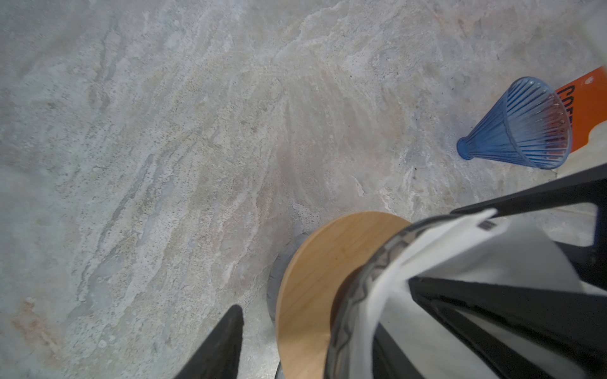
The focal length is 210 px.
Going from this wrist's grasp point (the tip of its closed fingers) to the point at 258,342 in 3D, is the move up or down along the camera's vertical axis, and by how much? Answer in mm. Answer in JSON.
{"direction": "down", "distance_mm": 85}

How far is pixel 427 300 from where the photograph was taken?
4.37 inches

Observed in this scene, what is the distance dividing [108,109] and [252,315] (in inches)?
9.27

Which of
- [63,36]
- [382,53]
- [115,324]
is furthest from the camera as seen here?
[382,53]

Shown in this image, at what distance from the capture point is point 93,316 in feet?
0.600

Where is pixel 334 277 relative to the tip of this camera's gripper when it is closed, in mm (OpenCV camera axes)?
(21, -5, 29)

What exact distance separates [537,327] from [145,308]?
254 millimetres

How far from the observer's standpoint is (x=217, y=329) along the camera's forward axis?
77 millimetres

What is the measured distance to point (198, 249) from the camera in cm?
20.8

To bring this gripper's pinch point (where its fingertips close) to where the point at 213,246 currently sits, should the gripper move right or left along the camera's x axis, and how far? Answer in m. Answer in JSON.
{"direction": "left", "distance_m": 0.084}

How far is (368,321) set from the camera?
7.4 centimetres

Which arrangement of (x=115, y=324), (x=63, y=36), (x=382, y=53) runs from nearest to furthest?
(x=115, y=324) → (x=63, y=36) → (x=382, y=53)

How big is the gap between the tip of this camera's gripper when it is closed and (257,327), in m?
0.142

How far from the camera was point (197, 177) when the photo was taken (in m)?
0.217

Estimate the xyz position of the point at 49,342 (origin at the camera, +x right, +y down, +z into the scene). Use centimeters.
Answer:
(-20.6, 11.5, 17.4)

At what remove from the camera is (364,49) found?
28.4cm

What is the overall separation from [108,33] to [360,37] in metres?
0.290

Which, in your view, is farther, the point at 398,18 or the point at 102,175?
the point at 398,18

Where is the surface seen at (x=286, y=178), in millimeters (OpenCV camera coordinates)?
(-14, -15, 237)

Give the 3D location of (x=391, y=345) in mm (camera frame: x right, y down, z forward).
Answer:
(30, 46, 69)

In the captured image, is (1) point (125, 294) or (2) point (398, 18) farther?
(2) point (398, 18)

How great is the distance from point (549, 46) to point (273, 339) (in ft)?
2.033

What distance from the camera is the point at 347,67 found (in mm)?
275

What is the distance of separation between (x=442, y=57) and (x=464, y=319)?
35.0cm

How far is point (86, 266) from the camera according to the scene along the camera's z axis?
7.34 inches

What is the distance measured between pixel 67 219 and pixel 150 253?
7.4 centimetres

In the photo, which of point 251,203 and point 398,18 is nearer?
point 251,203
